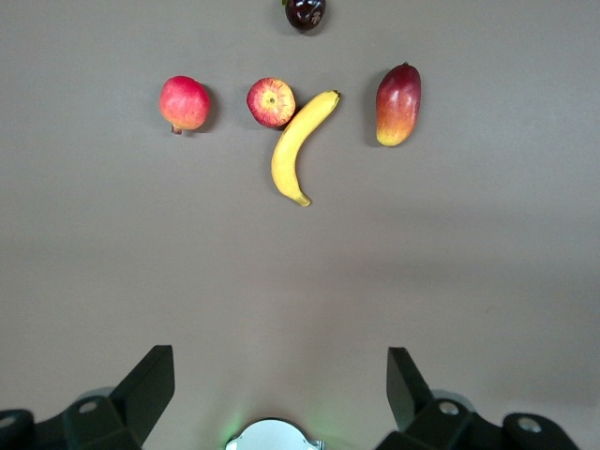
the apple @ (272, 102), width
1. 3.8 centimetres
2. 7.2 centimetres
2
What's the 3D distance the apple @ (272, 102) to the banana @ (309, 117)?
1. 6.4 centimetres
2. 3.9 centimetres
1
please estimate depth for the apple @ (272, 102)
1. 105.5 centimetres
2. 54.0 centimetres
2
